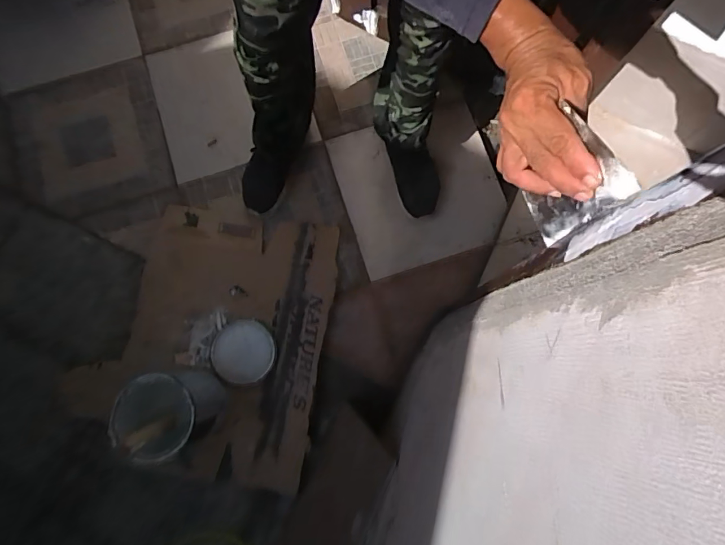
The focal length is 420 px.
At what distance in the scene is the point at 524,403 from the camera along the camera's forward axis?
291 mm

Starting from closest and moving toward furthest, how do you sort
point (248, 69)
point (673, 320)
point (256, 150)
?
point (673, 320) < point (248, 69) < point (256, 150)

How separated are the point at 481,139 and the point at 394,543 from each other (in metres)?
1.01

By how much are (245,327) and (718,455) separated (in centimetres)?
103.7

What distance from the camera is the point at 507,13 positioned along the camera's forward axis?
362 millimetres

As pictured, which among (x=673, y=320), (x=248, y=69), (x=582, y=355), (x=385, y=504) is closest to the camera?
(x=673, y=320)

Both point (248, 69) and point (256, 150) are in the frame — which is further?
point (256, 150)

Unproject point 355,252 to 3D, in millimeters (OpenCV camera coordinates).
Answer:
(-18, -52, 1109)

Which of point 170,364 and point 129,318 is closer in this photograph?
point 170,364

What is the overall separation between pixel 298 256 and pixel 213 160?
0.39 metres

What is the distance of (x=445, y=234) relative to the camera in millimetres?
1137

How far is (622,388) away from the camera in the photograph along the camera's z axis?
0.19 m

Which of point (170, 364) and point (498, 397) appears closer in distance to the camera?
point (498, 397)

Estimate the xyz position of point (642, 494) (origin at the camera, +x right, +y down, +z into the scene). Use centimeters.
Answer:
(10.0, 7.9, 15.2)

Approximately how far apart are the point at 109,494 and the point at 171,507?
0.15 m

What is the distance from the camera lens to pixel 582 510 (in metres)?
0.18

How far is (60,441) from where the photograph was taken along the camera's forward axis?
100.5cm

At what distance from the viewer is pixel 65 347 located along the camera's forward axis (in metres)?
1.08

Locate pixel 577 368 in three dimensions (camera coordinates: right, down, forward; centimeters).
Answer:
(12.2, 5.4, 24.1)

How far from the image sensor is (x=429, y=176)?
1069 millimetres

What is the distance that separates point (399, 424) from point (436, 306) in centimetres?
36.6

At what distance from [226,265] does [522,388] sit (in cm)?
94.6

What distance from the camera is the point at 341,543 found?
656 millimetres
